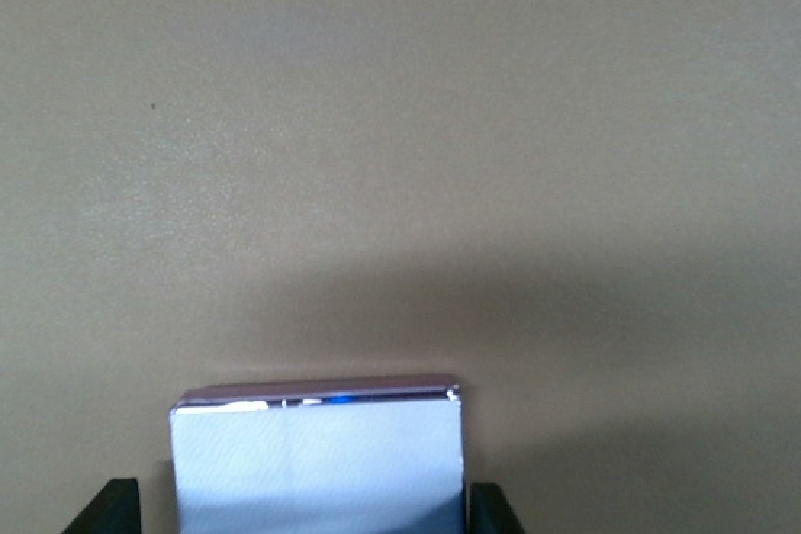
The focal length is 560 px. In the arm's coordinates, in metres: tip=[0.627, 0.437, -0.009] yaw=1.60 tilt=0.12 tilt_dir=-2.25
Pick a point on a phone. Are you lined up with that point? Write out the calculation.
Phone: pixel (315, 501)
Going straight down, the gripper lands at: (310, 496)
Error right in the image ~ 0.004 m
Error up in the image ~ 0.006 m
Image right, in the arm's axes = (cos(yaw), sin(yaw)) = (cos(1.60), sin(1.60)) = (-0.029, 1.000)
Image up, in the arm's axes = (-sin(yaw), cos(yaw)) = (-1.000, -0.029)
Move = error right * image right + error up * image up = 0.004 * (-0.029, 1.000) + 0.006 * (-1.000, -0.029) = (-0.006, 0.004) m
New position = tip + move = (0.627, 0.437) + (-0.006, 0.004) = (0.621, 0.441) m
Length of the move = sqrt((-0.006)**2 + 0.004**2) = 0.007 m
Lined up (within 0.02 m)? 0.007 < 0.02, so yes
